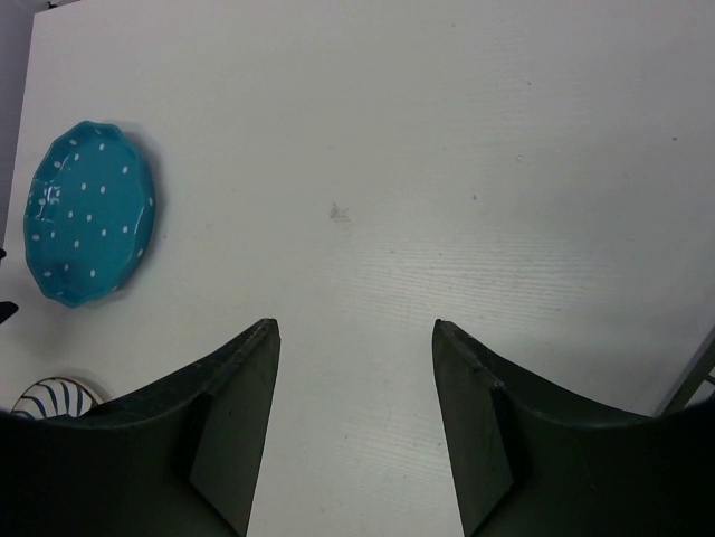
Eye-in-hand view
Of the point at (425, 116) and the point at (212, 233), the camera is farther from the point at (212, 233).
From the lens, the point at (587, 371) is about 27 centimetres away.
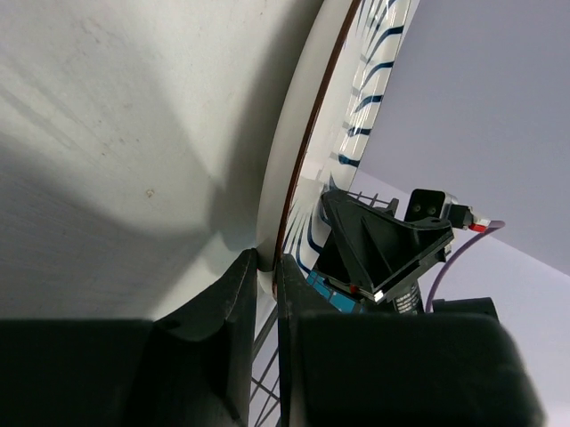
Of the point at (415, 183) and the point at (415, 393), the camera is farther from the point at (415, 183).
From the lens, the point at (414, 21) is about 53 centimetres away.
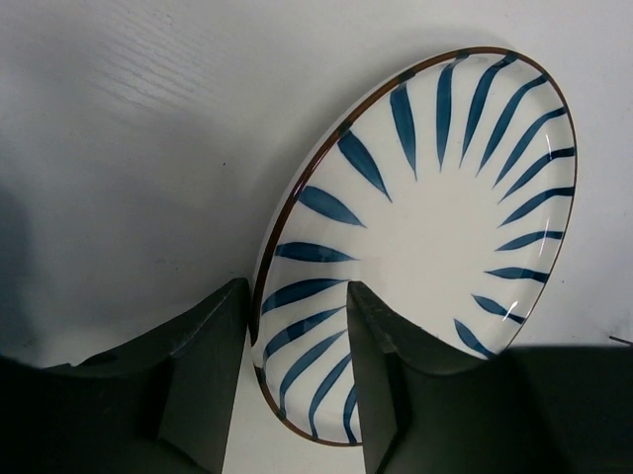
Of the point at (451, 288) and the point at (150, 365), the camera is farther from the point at (451, 288).
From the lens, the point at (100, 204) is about 11 centimetres away.
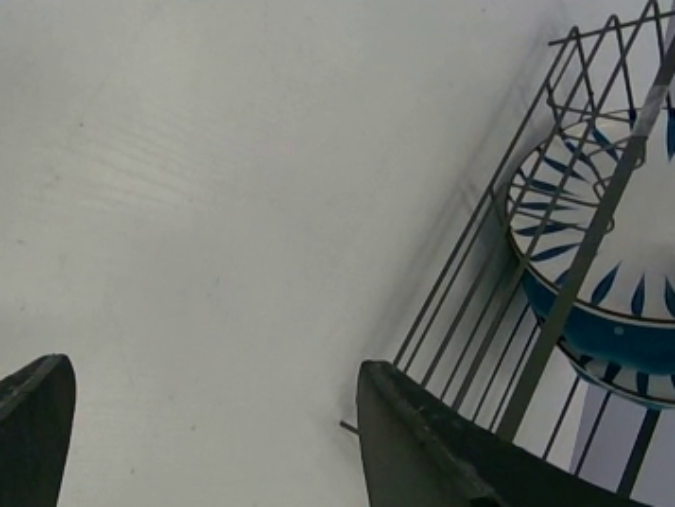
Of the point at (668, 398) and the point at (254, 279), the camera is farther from the point at (668, 398).
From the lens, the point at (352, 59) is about 42 centimetres away.
